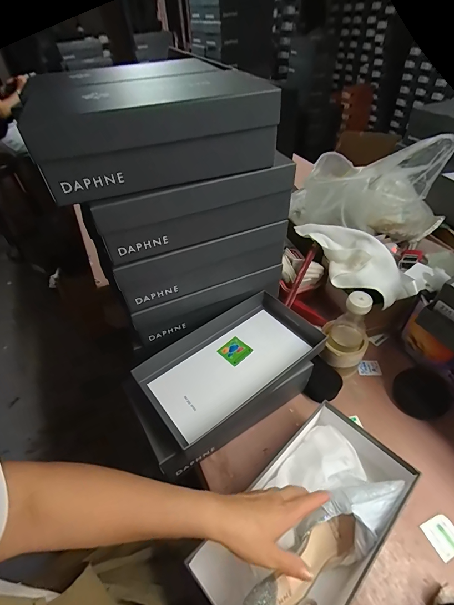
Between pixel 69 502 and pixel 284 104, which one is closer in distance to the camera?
pixel 69 502

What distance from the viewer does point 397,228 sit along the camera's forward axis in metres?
0.771

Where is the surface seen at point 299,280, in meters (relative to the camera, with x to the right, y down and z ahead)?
(0.169, -0.051, 0.725)

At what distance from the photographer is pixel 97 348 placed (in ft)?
4.923

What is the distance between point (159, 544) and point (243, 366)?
28.7 cm

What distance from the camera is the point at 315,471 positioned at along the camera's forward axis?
447 millimetres

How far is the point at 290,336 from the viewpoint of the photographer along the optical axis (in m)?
0.581

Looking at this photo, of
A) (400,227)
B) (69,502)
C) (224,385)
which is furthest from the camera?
(400,227)

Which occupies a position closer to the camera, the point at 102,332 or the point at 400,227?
the point at 400,227

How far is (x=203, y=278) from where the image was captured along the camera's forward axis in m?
0.543

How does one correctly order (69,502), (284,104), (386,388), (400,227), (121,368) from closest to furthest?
(69,502) → (386,388) → (400,227) → (284,104) → (121,368)

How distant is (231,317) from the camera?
61.1 centimetres

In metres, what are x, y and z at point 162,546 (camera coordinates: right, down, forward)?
(-0.092, 0.351, 0.447)

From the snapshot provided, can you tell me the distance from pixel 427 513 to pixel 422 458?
0.083m

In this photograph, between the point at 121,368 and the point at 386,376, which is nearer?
the point at 386,376

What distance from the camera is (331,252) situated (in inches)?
28.53

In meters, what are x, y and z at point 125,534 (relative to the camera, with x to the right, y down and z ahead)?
(-0.106, 0.241, 0.323)

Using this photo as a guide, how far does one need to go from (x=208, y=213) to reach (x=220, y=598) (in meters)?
0.511

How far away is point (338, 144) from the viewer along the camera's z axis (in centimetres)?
227.4

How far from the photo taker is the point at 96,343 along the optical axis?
1518mm

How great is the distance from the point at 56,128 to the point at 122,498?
17.39 inches

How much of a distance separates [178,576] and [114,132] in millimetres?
613

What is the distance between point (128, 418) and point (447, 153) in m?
1.529
